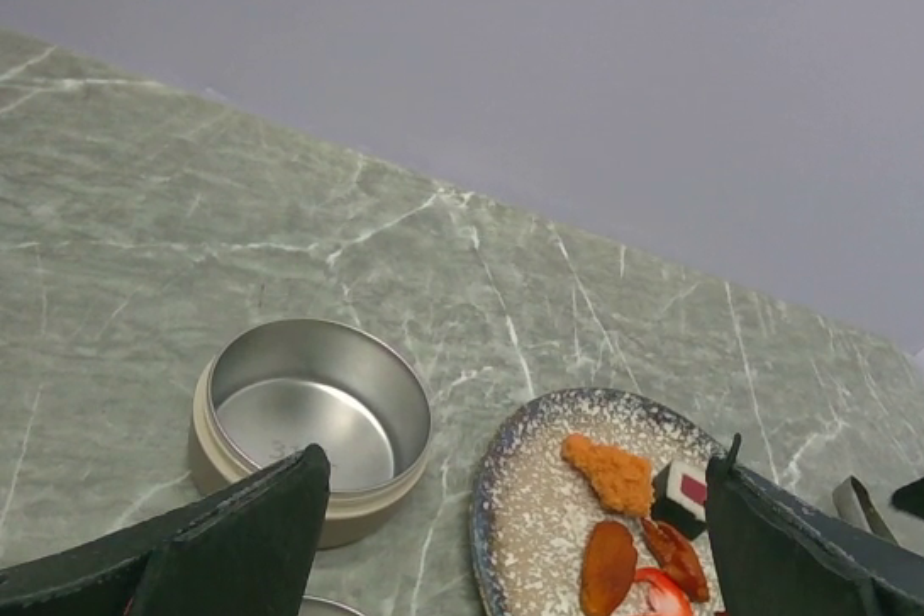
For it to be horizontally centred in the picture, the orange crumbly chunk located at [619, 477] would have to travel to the left.
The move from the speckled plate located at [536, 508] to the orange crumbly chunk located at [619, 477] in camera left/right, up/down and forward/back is 5.3 centimetres to the right, 1.6 centimetres up and 1.7 centimetres forward.
